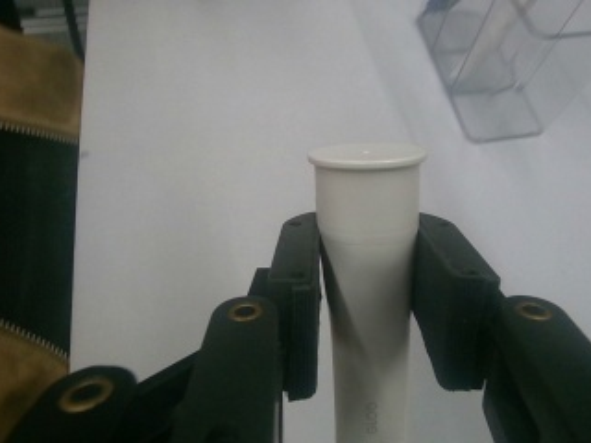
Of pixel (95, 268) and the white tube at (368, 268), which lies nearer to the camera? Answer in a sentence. Pretty sure it's the white tube at (368, 268).
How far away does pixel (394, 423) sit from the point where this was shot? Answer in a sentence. Pixel (394, 423) sits about 4.0 inches away.
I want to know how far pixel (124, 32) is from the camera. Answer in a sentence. I'd say 11.8 inches.
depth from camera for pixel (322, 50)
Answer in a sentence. I'd say 11.7 inches.
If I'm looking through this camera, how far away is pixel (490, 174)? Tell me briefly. Close to 10.0 inches.
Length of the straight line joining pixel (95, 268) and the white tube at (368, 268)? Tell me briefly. Estimated: 7.2 inches.
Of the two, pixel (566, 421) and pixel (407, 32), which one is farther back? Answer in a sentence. My answer is pixel (407, 32).
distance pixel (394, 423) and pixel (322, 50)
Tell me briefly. About 10.4 inches.
